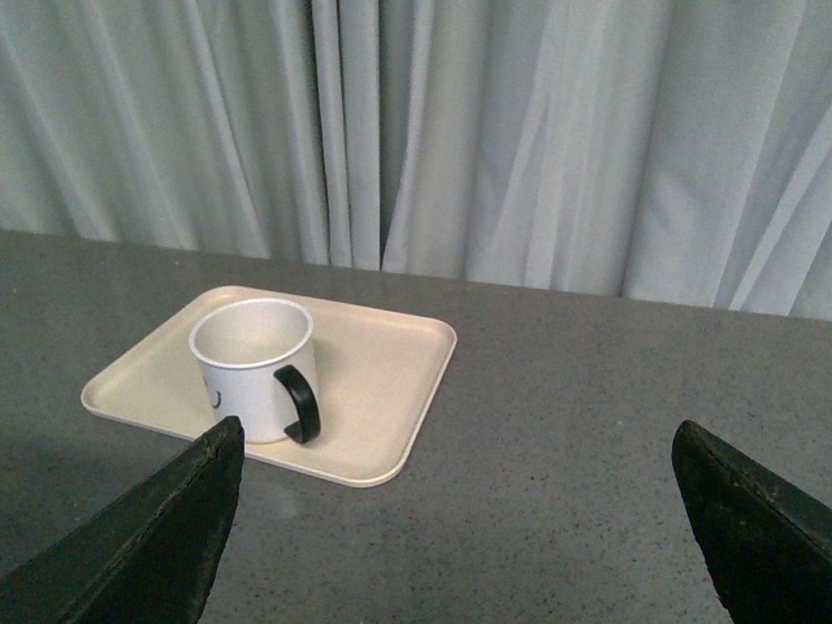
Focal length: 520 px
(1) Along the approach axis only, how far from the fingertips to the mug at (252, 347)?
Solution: approximately 31 centimeters
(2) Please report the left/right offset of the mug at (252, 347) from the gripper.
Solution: 15 centimeters left
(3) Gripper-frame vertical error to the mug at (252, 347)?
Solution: 18 centimeters down
